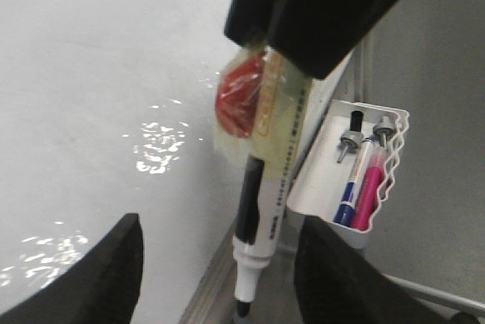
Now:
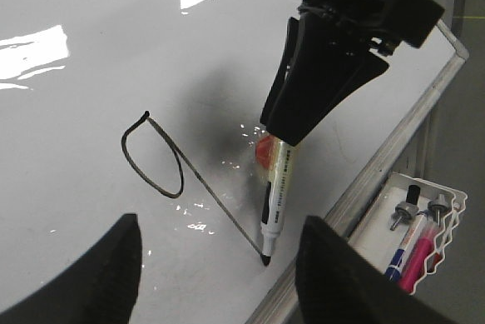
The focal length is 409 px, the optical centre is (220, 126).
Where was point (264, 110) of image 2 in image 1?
moved
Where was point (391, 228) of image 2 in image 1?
[338, 161]
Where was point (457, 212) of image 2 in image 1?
[401, 132]
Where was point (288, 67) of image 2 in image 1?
moved
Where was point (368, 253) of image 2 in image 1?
[317, 192]
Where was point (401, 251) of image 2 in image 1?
[351, 184]
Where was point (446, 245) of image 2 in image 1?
[394, 167]
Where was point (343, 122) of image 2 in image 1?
hidden
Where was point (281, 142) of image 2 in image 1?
moved
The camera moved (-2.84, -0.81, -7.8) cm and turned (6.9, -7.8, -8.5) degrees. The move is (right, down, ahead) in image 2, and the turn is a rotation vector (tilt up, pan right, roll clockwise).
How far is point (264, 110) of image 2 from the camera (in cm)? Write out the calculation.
Match in image 1: it moved, so can't triangulate
Depth: about 26.5 cm
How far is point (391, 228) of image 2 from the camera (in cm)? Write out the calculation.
Match in image 1: (338, 161)
Lens distortion: small
With the camera's turn undone = (338, 161) rotated by (-6.9, 7.8, 8.5) degrees = (393, 237)
Shift in y = 237 - 228 = 9 px, too small to triangulate
Depth: about 53.2 cm
